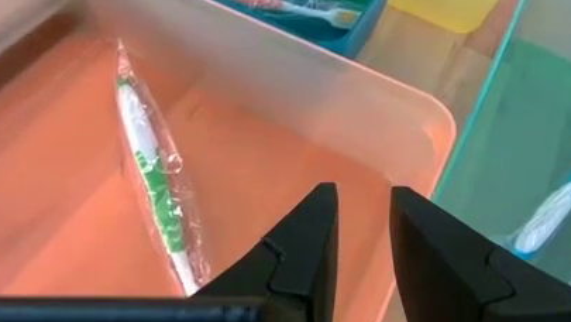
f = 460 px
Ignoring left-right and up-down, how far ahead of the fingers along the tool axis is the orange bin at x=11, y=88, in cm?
about 17.0 centimetres
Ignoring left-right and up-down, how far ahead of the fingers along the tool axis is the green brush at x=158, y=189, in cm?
about 12.0 centimetres
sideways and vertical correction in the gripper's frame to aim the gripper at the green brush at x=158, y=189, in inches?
3.8 inches to the left; 2.2 inches down
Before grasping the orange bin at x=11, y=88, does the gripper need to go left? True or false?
true
